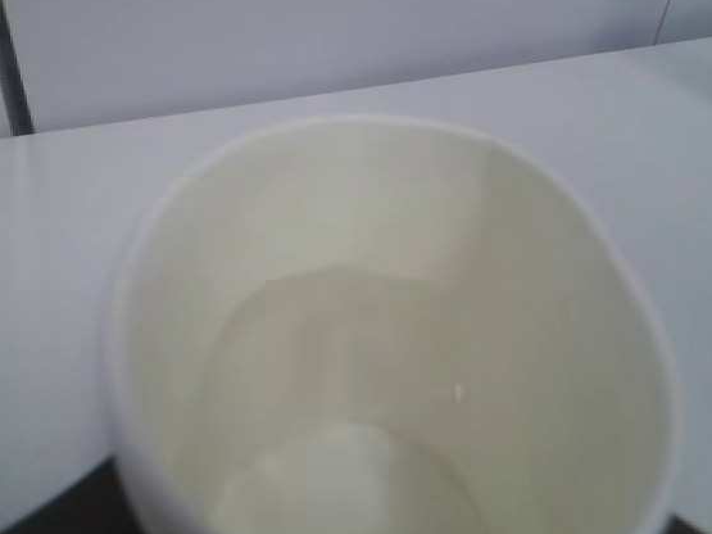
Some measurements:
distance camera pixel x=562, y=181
0.262 m
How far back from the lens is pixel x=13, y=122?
0.264 m
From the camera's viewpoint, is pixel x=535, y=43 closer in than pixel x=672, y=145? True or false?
false
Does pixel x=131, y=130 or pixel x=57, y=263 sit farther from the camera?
pixel x=131, y=130
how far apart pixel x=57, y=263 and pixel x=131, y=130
0.091 m
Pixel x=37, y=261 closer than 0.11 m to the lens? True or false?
false
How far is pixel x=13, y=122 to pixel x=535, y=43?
0.285 m
